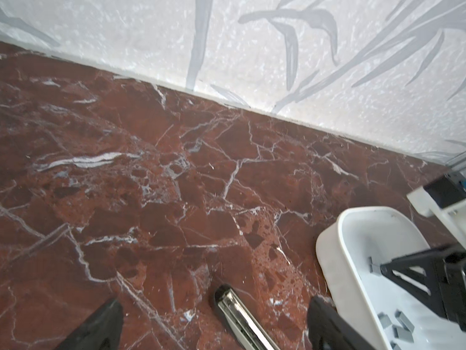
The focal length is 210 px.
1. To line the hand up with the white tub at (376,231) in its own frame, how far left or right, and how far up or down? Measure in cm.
right: 27.4 cm, down: 13.3 cm
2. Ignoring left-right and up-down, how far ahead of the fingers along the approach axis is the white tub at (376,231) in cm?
around 22.2 cm
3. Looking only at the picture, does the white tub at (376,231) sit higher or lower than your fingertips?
higher
